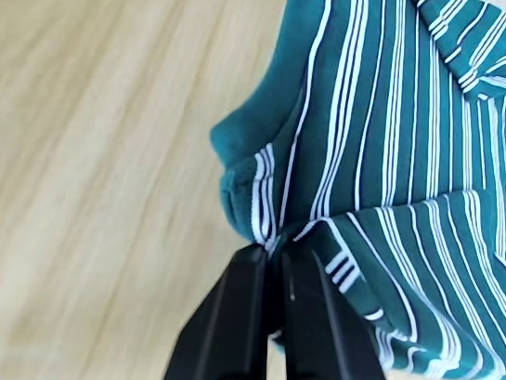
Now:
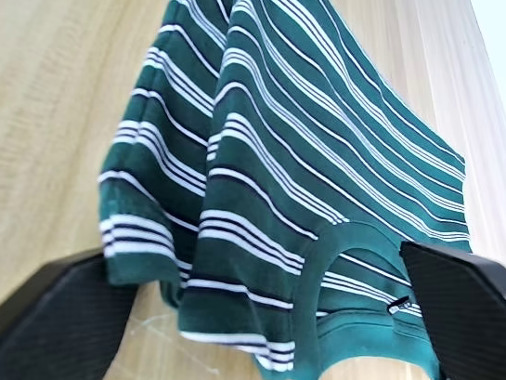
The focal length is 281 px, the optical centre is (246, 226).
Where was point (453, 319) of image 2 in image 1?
on the gripper
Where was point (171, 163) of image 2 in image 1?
moved
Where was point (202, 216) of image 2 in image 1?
moved
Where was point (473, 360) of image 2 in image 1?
on the gripper
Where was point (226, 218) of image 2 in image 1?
moved
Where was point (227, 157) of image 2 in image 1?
moved
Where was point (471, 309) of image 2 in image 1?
on the gripper
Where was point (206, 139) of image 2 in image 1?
moved
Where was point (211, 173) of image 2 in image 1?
moved
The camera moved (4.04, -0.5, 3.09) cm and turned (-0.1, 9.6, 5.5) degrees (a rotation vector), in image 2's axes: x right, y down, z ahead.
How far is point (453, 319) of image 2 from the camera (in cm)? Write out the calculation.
In image 1: it moves with the camera, so can't triangulate
Depth: about 6.8 cm
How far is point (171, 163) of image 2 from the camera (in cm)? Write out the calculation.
In image 1: it moved, so can't triangulate
Depth: about 11.0 cm
